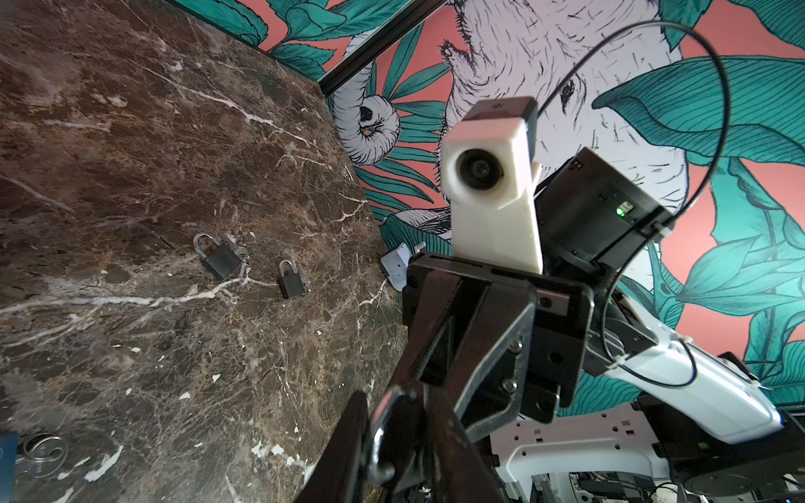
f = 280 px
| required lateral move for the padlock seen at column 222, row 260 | Left. |
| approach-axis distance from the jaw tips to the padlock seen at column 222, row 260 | 0.21 metres. |
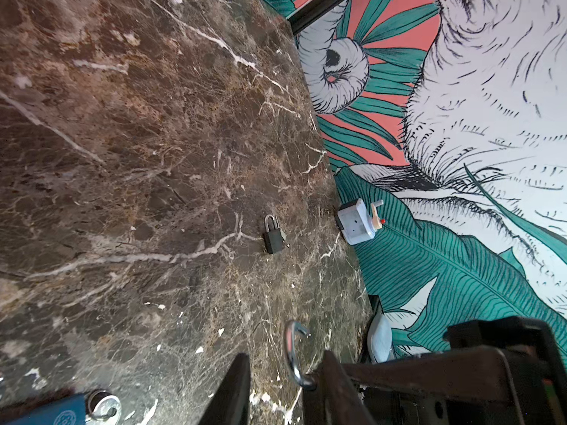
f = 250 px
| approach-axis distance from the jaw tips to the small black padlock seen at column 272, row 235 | 0.24 metres. |
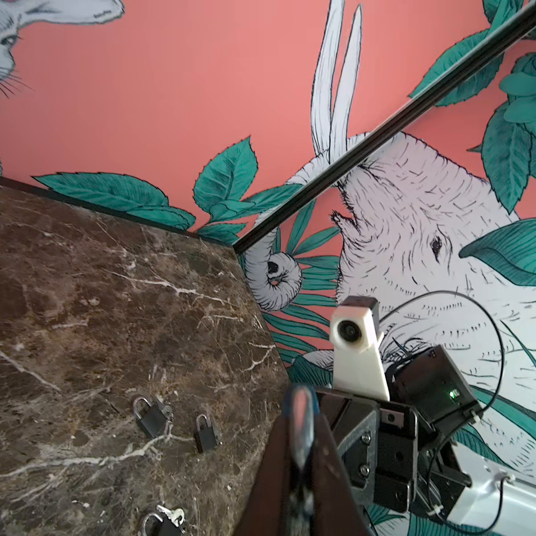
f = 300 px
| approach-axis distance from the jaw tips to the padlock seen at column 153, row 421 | 0.21 metres. |
